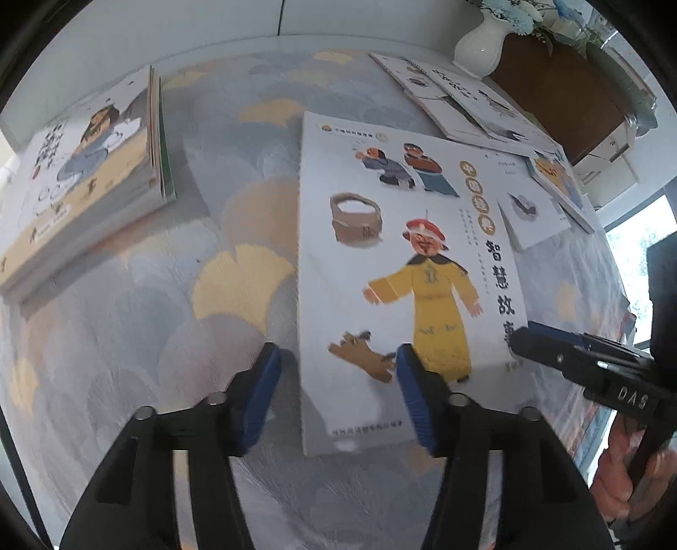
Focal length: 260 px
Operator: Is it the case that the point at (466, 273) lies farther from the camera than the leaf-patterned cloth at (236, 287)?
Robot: yes
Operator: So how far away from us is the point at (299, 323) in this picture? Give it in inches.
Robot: roughly 4.8 inches
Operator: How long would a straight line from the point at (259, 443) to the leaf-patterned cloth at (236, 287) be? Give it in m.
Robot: roughly 0.076 metres
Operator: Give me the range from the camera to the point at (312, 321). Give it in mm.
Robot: roughly 124 millimetres
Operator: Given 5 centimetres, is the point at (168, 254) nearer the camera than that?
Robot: no
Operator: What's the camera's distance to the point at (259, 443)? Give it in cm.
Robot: roughly 10.0 centimetres
